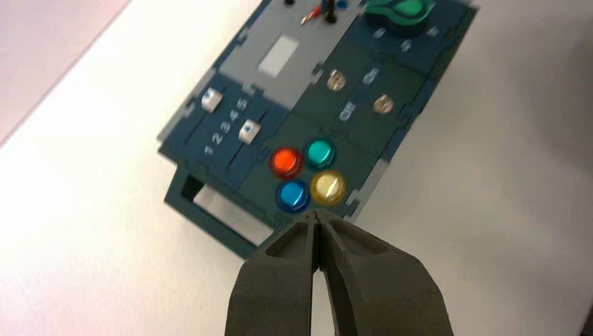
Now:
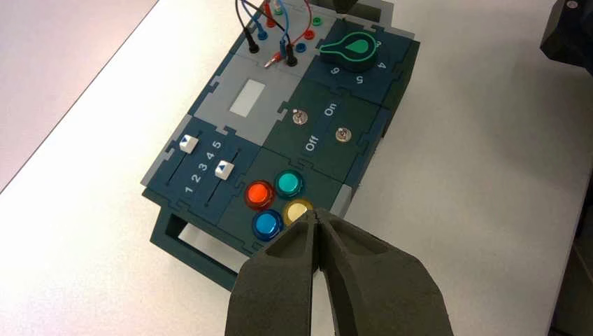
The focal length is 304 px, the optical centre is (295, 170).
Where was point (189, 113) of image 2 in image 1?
[213, 67]
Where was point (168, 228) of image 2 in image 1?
[184, 190]
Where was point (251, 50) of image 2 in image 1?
[286, 2]
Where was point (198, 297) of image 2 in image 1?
[209, 264]
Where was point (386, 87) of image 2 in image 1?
[435, 56]
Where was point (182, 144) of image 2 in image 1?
[203, 101]
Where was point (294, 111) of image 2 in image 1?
[330, 74]
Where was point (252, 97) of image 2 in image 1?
[284, 55]
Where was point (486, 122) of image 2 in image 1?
[535, 107]
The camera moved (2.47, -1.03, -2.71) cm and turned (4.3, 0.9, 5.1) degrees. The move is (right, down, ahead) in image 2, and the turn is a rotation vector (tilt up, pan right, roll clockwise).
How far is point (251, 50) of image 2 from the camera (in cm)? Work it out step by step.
Same point in image 1: (286, 2)
Lens distortion: small
Without the rotation = (286, 2) rotated by (-4.3, -0.9, -5.1) degrees = (268, 32)
Disparity in y = 32 - 50 = -18 px
Pixels from centre = 32 - 170 = -138 px
Depth = (focal length * move down - pixels from centre * move ahead) / disparity = (304 * (-1.03) - (-138) * (-2.71)) / (-18) = (-313.12 - 373.98) / (-18) = -687.1 / (-18) = 38.2 cm
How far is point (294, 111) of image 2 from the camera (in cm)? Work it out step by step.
Same point in image 1: (330, 74)
Lens distortion: small
Without the rotation = (330, 74) rotated by (-4.3, -0.9, -5.1) degrees = (317, 96)
Disparity in x = 317 - 294 = 23 px
Pixels from centre = 317 - 295 = 22 px
Depth = (focal length * move right - pixels from centre * move ahead) / disparity = (304 * 2.47 - 22 * (-2.71)) / 23 = (750.88 - (-59.62)) / 23 = 810.5 / 23 = 35.2 cm
